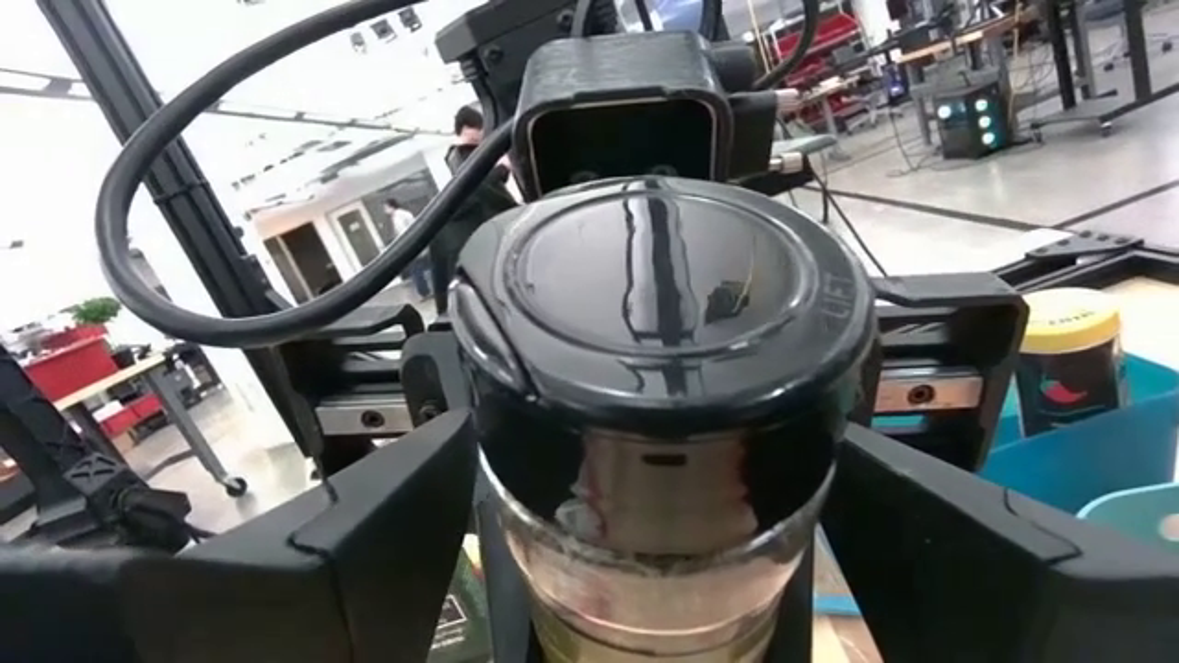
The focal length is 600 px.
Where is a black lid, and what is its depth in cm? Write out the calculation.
Location: (665, 301)
Opposite edges: (455, 310), (871, 298)
Apparent size = sqrt((871 - 455)**2 + (310 - 298)**2) = 416 px
Physical size ~ 4.1 cm
Depth = focal length * physical size / apparent size = 600 * 4.1 / 416 = 5.9 cm
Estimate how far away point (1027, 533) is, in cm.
6.3
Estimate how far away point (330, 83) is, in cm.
399.8
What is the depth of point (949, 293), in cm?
13.7
